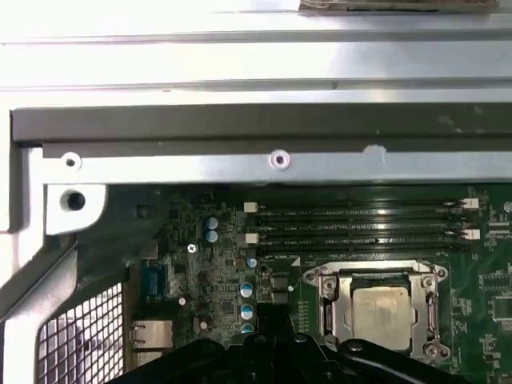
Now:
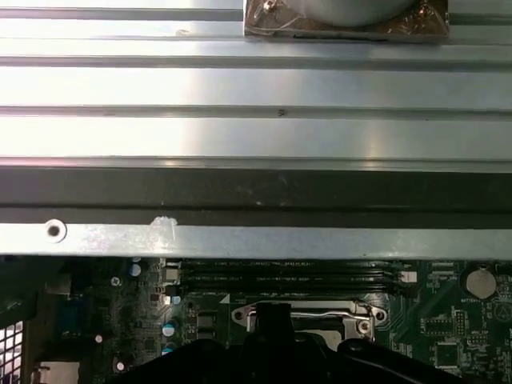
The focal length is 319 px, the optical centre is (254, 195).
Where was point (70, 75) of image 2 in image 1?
[129, 52]
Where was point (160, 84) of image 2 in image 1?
[218, 59]
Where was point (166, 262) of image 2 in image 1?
[244, 227]
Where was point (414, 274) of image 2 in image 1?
[478, 231]
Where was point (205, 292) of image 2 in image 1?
[277, 256]
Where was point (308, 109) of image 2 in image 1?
[361, 81]
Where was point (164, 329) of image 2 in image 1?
[242, 290]
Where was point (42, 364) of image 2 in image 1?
[138, 323]
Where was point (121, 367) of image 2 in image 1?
[204, 327]
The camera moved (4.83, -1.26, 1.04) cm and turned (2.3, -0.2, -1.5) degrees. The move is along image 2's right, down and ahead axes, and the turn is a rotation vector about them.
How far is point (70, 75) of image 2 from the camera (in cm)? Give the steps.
In image 1: (129, 52)
Lens distortion: small
Without the rotation = (129, 52) rotated by (-2.3, 0.2, 1.5) degrees = (136, 64)
Parallax in x = 136 - 70 = 66 px
Pixels from centre = 136 - 254 = -118 px
Depth = (focal length * move right - pixels from centre * move ahead) / parallax = (319 * 4.83 - (-118) * 1.04) / 66 = (1540.77 - (-122.72)) / 66 = 1663.49 / 66 = 25.2 cm
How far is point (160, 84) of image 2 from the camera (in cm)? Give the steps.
In image 1: (218, 59)
Lens distortion: small
Without the rotation = (218, 59) rotated by (-2.3, 0.2, 1.5) degrees = (223, 73)
Parallax in x = 223 - 160 = 63 px
Pixels from centre = 223 - 254 = -31 px
Depth = (focal length * move right - pixels from centre * move ahead) / parallax = (319 * 4.83 - (-31) * 1.04) / 63 = (1540.77 - (-32.24)) / 63 = 1573.01 / 63 = 25.0 cm
